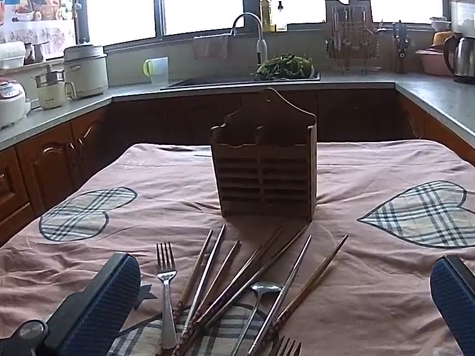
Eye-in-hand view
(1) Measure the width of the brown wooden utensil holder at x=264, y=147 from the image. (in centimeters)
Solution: 14.9
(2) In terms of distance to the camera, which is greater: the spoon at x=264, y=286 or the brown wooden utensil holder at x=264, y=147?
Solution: brown wooden utensil holder
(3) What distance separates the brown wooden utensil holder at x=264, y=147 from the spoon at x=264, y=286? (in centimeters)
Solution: 19.6
